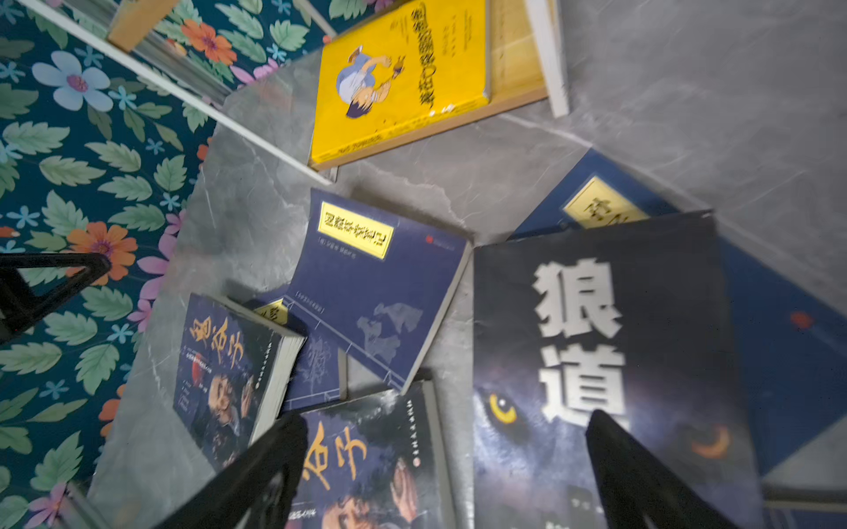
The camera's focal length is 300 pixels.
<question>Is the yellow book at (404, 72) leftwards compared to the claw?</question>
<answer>Yes</answer>
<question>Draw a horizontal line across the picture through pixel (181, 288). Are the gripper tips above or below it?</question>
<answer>The gripper tips appear below pixel (181, 288) in the picture.</answer>
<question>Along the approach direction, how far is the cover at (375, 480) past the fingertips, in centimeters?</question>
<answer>Close to 7.6 centimeters.</answer>
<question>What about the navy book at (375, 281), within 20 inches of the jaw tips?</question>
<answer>Yes</answer>
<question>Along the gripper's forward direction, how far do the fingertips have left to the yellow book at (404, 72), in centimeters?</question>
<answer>28.1 centimeters forward.</answer>
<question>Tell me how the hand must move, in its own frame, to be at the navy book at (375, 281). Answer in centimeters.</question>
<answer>Shift 6.2 centimeters to the left, 6.5 centimeters down and 18.7 centimeters forward.</answer>
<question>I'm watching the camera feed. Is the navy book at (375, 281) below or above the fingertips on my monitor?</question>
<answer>In the photo, the navy book at (375, 281) is above the fingertips.</answer>
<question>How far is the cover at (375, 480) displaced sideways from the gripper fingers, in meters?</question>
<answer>Just about 0.052 meters to the left.</answer>
